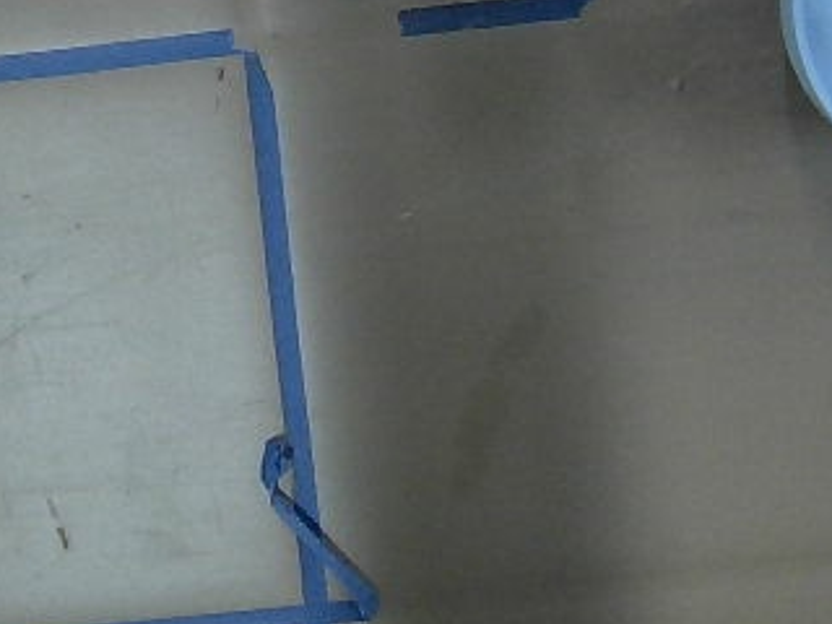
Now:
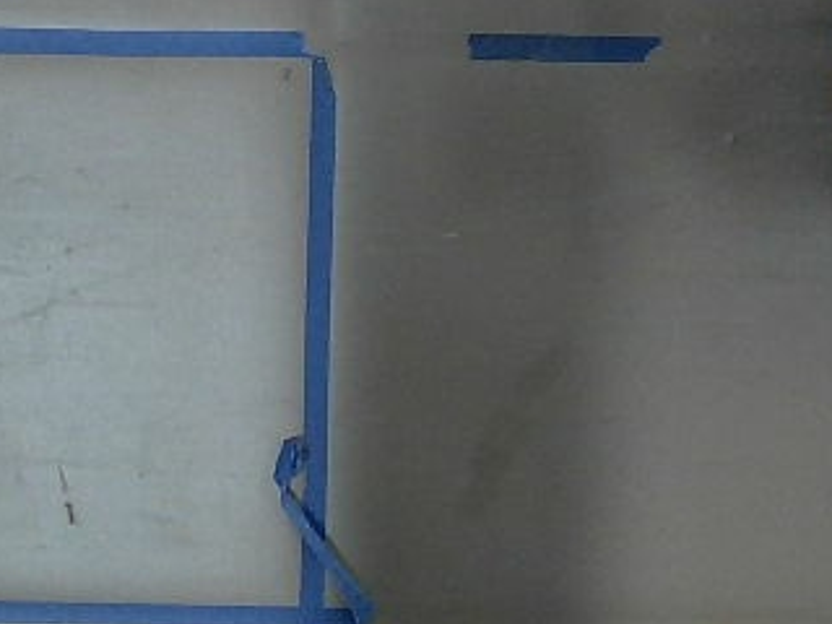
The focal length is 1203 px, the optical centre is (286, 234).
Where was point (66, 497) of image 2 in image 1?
[57, 523]
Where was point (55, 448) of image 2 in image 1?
[40, 476]
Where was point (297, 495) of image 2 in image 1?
[287, 493]
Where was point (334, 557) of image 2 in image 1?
[331, 551]
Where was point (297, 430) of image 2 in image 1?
[278, 428]
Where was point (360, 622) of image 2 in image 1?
[366, 613]
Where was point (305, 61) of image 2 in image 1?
[238, 58]
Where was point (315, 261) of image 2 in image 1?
[274, 258]
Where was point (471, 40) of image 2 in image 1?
[402, 17]
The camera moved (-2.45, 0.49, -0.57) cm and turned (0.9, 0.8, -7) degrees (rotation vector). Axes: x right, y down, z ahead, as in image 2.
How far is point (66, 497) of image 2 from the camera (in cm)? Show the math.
Match in image 1: (57, 523)
Lens distortion: small
Corrected for the turn = (57, 523) rotated by (-0.9, -0.8, 7) degrees = (4, 513)
Disparity in x = 4 - 66 = -62 px
Pixels from centre = 4 - 286 = -282 px
Depth = (focal length * move right - pixels from centre * move ahead) / disparity = (1203 * (-2.45) - (-282) * (-0.57)) / (-62) = (-2947.35 - 160.74) / (-62) = -3108.09 / (-62) = 50.1 cm
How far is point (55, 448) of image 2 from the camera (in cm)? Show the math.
Match in image 1: (40, 476)
Lens distortion: small
Corrected for the turn = (40, 476) rotated by (-0.9, -0.8, 7) degrees = (-7, 463)
Disparity in x = -7 - 55 = -62 px
Pixels from centre = -7 - 286 = -293 px
Depth = (focal length * move right - pixels from centre * move ahead) / disparity = (1203 * (-2.45) - (-293) * (-0.57)) / (-62) = (-2947.35 - 167.01) / (-62) = -3114.36 / (-62) = 50.2 cm
